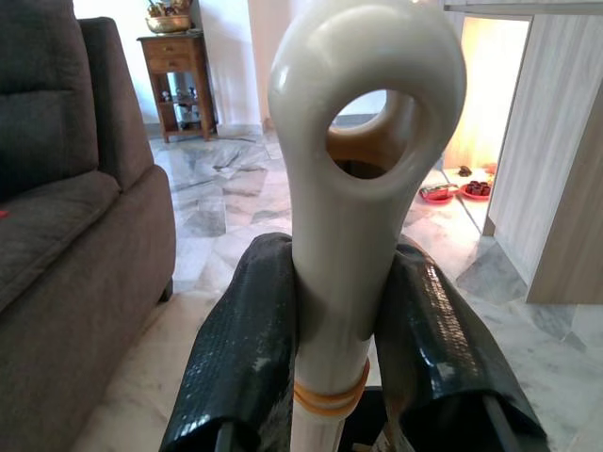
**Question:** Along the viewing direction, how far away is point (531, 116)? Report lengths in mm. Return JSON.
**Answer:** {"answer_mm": 1141}

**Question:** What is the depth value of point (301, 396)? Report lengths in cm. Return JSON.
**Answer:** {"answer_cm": 10.4}

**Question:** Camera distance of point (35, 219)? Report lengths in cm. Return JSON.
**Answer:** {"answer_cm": 73.8}

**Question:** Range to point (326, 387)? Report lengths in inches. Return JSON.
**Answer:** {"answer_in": 4.0}

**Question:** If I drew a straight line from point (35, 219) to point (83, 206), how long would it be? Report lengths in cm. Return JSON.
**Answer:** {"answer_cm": 8.7}

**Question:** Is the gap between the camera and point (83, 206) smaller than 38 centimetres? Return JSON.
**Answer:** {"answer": false}

